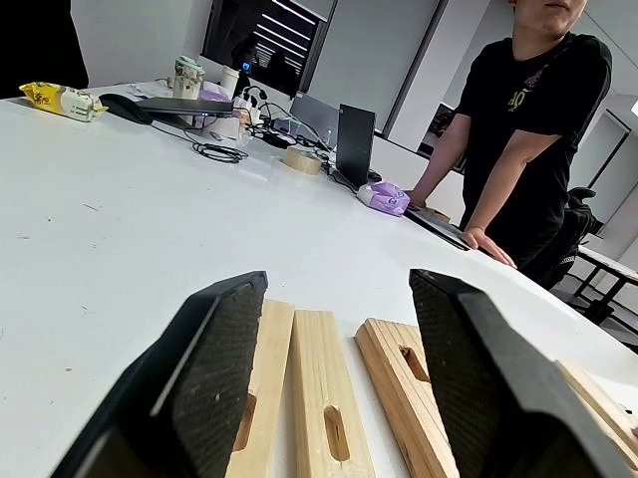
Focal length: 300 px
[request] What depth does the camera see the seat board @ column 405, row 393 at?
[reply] 203mm, roughly.
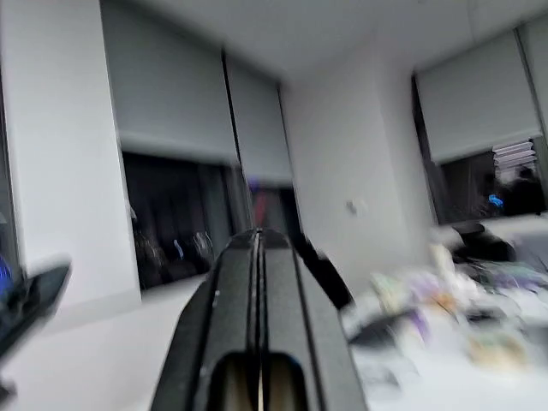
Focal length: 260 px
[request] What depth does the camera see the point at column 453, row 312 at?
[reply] 1048mm, roughly.
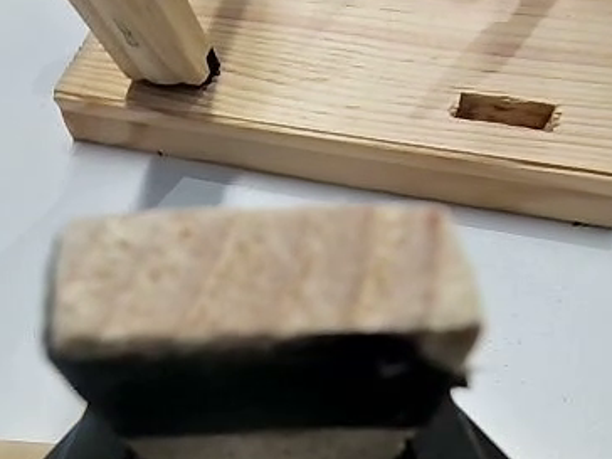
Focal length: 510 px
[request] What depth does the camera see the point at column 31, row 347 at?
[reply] 179mm, roughly.
